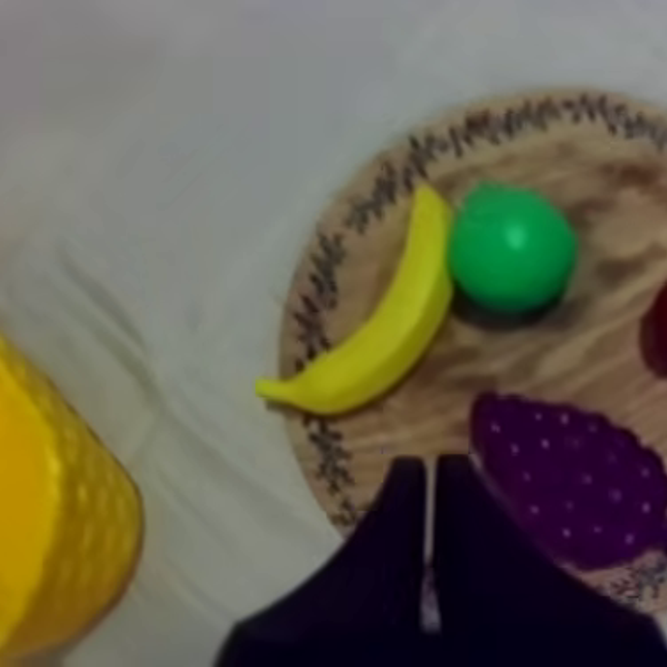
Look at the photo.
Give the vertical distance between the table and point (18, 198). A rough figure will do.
0.03 meters

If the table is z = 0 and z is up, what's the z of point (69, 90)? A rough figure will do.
0.05 meters

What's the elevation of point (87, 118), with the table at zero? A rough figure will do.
0.02 meters

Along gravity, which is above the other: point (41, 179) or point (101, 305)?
Point (41, 179)

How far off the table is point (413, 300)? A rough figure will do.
0.04 meters

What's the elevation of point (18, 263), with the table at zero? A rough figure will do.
0.00 meters

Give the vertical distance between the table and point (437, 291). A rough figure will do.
0.03 meters

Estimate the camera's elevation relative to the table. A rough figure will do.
0.38 meters

